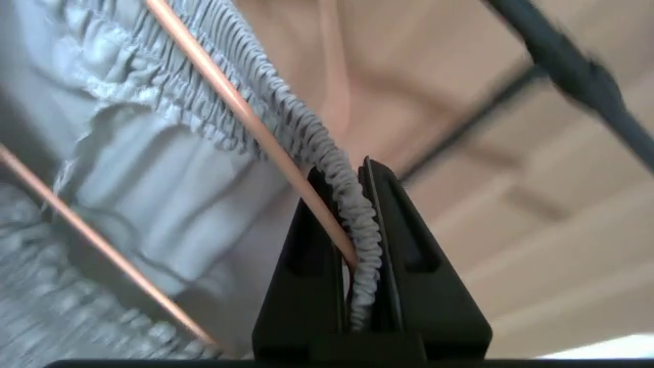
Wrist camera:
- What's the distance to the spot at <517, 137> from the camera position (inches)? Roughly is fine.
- The spot at <517, 137> sits about 22 in away.
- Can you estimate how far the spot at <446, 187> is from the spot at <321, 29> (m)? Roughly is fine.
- roughly 0.39 m
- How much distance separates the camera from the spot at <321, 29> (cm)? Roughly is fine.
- Maybe 45 cm.
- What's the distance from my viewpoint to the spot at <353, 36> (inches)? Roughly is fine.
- About 18 in.
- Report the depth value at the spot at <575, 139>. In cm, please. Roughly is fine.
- 53 cm or so.
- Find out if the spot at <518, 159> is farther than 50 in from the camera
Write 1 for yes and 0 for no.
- 0
